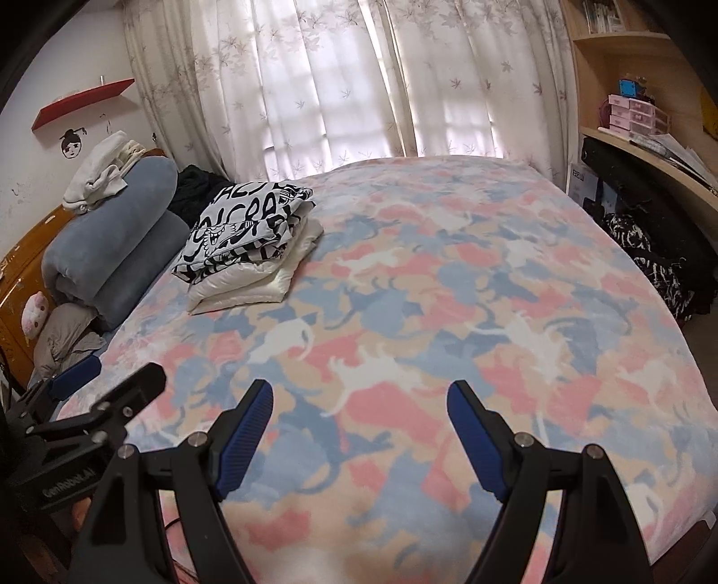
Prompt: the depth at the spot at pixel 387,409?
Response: 13.0 inches.

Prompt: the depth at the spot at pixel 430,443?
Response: 11.2 inches.

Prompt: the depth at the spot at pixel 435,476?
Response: 9.9 inches.

